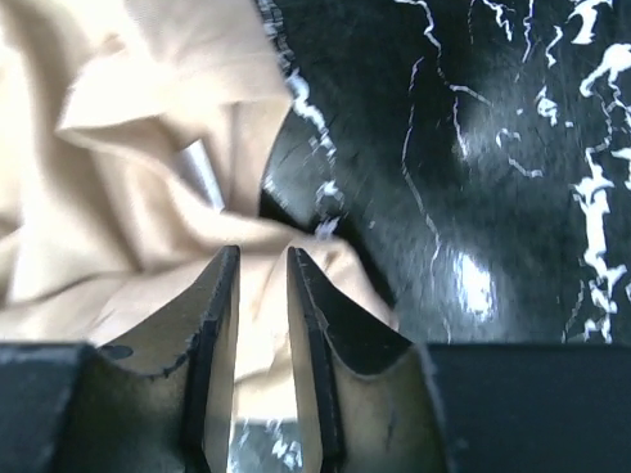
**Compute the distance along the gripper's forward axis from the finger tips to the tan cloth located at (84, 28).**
Approx. 11 centimeters.

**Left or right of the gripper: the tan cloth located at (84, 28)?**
Left.

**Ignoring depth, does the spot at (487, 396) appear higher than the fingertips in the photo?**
No.

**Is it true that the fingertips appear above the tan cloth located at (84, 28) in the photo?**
No.

